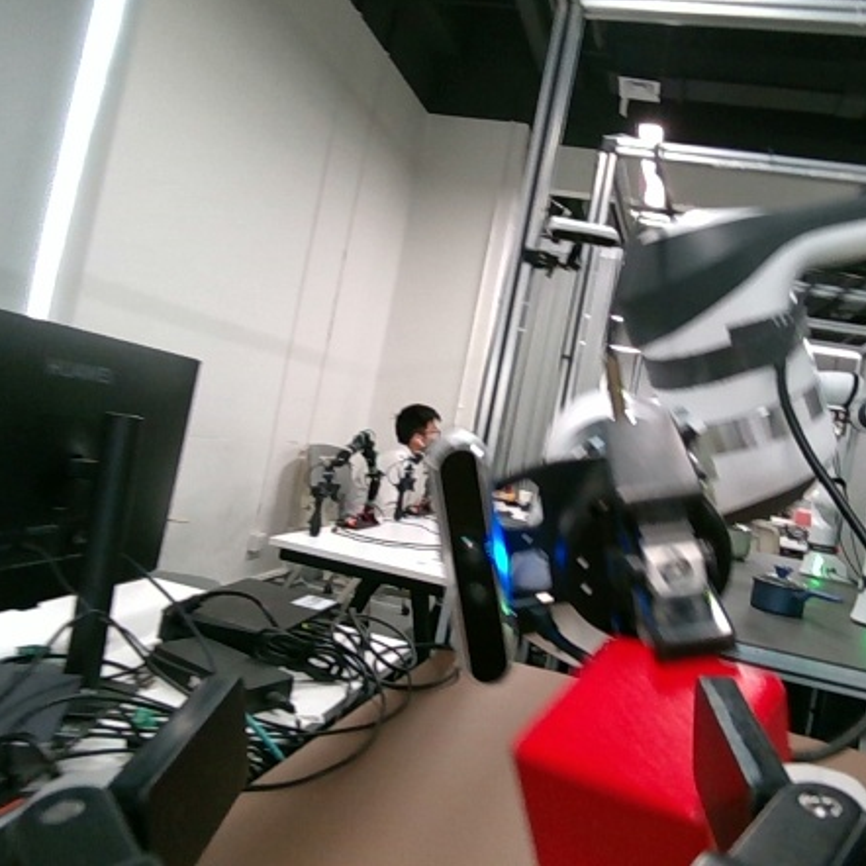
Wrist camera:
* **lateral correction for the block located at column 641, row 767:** right
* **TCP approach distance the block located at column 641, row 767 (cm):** 4.8
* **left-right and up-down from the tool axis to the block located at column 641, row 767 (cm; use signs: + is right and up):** (4.5, -4.5)
